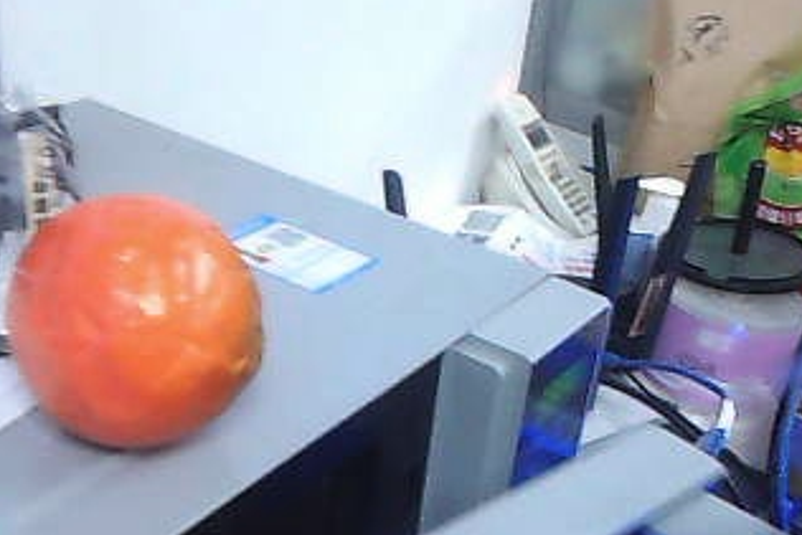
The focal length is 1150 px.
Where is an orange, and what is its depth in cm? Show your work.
Pixel: (135, 318)
Edges: (135, 193), (135, 450)
Apparent size = 450 − 193 = 257 px
True size ≈ 7.7 cm
Distance = focal length × true size / apparent size = 1150 × 7.7 / 257 = 34.5 cm
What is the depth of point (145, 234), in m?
0.330
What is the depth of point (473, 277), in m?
0.496
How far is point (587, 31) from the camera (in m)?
1.291
